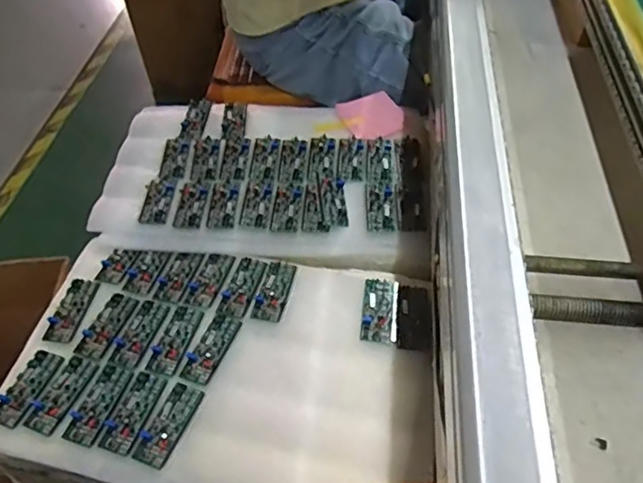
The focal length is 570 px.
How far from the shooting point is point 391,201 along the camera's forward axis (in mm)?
725

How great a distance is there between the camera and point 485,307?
14.45 inches

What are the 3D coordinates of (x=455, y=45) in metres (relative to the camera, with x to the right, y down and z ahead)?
(0.134, -0.197, 0.572)

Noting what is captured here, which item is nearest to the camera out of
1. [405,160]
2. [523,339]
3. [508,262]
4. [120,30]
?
[523,339]

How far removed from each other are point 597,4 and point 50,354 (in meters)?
0.740

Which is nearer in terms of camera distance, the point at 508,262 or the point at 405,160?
the point at 508,262

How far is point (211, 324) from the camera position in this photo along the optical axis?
2.082ft

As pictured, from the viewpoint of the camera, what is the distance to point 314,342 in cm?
62.2

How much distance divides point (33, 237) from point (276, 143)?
1190 millimetres

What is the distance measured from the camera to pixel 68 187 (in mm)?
1782

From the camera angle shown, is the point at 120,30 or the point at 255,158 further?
the point at 120,30

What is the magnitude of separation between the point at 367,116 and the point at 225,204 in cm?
26.5

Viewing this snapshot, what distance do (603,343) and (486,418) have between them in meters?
0.216

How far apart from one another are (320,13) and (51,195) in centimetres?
116.8

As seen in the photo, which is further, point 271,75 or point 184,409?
point 271,75

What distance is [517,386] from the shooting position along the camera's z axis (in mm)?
329

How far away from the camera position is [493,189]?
442 mm

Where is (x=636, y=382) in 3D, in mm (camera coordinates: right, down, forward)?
(251, 113, 455)

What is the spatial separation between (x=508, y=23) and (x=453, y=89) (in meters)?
0.380

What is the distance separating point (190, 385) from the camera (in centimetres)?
58.5

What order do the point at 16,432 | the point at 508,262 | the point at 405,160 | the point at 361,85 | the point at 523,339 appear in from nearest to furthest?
1. the point at 523,339
2. the point at 508,262
3. the point at 16,432
4. the point at 405,160
5. the point at 361,85

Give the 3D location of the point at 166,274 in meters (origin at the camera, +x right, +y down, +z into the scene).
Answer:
(-0.186, 0.040, 0.683)

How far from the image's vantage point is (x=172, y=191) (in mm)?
754
